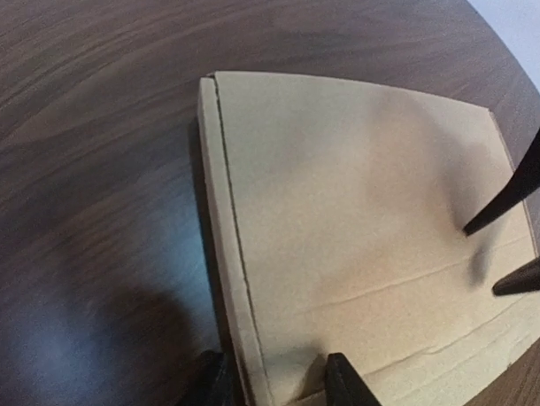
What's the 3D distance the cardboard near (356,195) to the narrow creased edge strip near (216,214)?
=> 55 mm
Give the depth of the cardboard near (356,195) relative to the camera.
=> 114 mm
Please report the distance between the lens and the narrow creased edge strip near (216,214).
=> 97 mm
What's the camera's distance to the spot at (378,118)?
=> 131 mm
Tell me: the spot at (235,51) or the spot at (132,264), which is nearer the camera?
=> The spot at (132,264)
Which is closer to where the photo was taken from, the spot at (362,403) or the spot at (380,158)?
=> The spot at (362,403)
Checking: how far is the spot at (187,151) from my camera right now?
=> 117 mm
